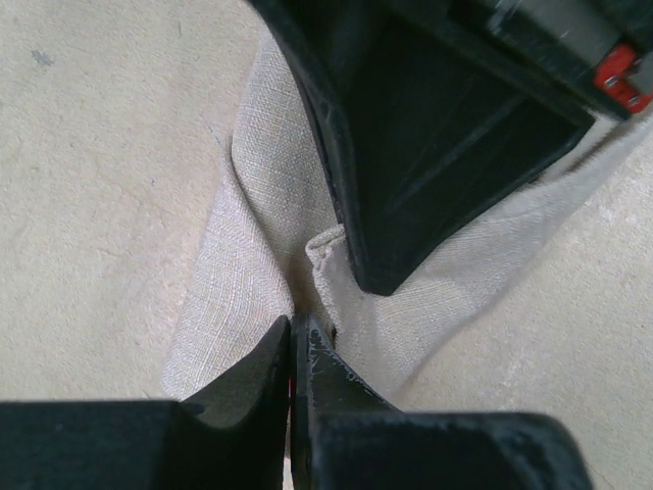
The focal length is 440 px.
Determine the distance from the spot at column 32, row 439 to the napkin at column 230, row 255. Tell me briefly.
approx 14 cm
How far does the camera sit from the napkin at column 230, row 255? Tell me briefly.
Around 17 cm.
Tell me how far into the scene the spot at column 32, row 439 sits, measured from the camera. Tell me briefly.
Around 3 cm.
